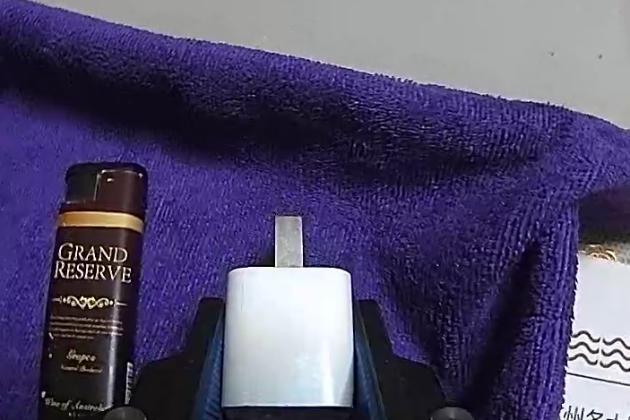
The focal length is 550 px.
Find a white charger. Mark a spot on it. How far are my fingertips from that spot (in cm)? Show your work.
Where the fingertips would meet: pixel (292, 329), depth: about 12.9 cm
White charger: pixel (289, 315), depth: about 10.3 cm
Ahead = object depth - fingertip depth = 10.3 - 12.9 = -2.6 cm
Right of the fingertips: about -0.1 cm
Down from the fingertips: about -1.0 cm
Total distance = sqrt(ahead^2 + right^2 + down^2) = sqrt((-2.6)^2 + (-0.1)^2 + (-1.0)^2) = 2.8 cm
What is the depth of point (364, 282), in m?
0.132
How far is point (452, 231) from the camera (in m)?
0.120
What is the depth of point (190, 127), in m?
0.141
